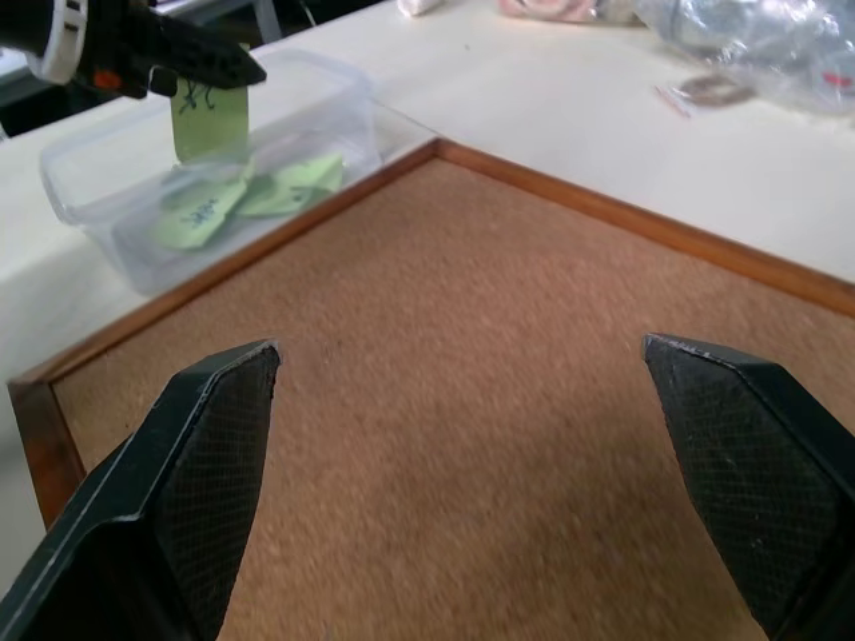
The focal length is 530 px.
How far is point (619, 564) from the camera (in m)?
0.158
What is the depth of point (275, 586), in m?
0.174
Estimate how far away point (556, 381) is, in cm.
21.0
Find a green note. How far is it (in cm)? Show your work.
Position in the image: (209, 116)
Edge pixels: (173, 120), (247, 120)
Apparent size = 247 - 173 = 74 px
Actual size ~ 4.6 cm
Distance = focal length * actual size / apparent size = 530 * 4.6 / 74 = 32.9 cm
